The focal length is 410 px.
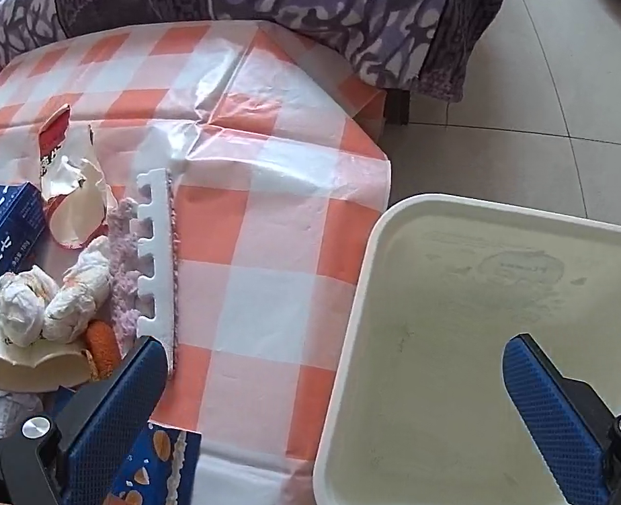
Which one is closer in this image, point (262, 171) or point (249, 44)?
point (262, 171)

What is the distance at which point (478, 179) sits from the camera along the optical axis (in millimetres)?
561

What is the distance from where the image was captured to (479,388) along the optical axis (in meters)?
0.405

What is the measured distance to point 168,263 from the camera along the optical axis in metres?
0.262

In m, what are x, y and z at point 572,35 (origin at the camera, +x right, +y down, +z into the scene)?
(0.559, -0.462, 0.669)

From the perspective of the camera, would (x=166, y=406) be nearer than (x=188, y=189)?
Yes

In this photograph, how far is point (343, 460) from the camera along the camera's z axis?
0.223 meters

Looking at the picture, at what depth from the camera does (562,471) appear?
68 mm

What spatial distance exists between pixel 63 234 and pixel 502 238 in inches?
12.74

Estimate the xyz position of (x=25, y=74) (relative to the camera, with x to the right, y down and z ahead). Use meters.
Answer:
(-0.404, -0.237, 0.439)

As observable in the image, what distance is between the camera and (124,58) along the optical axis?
393 mm

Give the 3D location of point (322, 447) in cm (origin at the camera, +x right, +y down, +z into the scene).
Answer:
(0.5, 10.7, 21.0)

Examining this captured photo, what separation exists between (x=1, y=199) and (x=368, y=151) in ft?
1.053

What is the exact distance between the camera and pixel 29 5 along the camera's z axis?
44.8 centimetres

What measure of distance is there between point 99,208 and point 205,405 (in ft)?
0.558

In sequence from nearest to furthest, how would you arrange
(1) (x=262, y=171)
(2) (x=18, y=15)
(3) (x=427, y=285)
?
(1) (x=262, y=171) < (3) (x=427, y=285) < (2) (x=18, y=15)

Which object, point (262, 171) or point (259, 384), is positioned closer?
point (259, 384)

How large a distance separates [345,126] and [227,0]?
9.39 inches

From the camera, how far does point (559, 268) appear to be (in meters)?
0.284

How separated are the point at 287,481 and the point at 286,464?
11mm

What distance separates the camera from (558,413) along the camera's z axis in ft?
0.241

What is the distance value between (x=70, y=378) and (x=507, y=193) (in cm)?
56.6

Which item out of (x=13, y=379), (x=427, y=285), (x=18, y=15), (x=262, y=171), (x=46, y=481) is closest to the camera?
(x=46, y=481)
